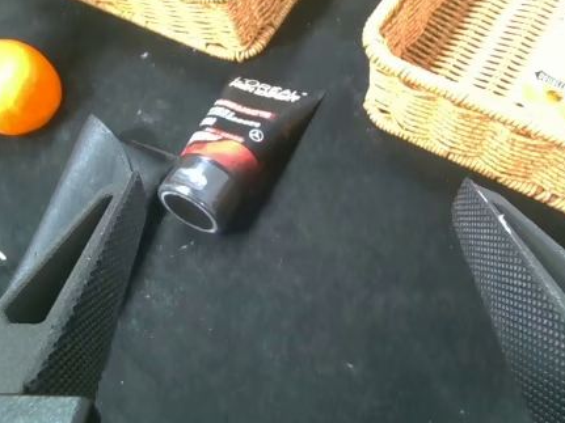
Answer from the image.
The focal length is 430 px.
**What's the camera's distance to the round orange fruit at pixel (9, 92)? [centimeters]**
32.4

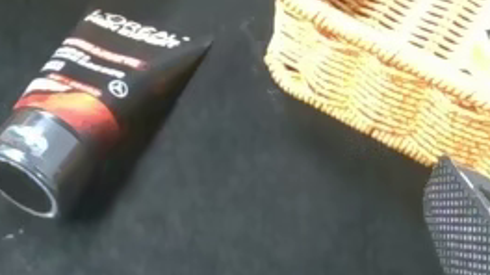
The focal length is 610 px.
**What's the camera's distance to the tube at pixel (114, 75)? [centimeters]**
29.4

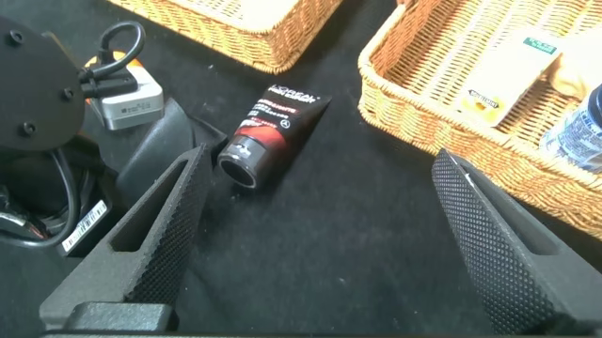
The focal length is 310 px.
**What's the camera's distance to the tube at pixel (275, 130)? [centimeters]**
29.0

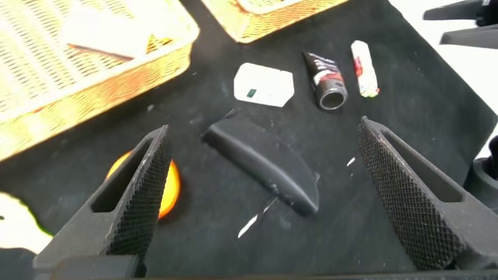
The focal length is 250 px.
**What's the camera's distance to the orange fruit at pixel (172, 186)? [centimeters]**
26.0

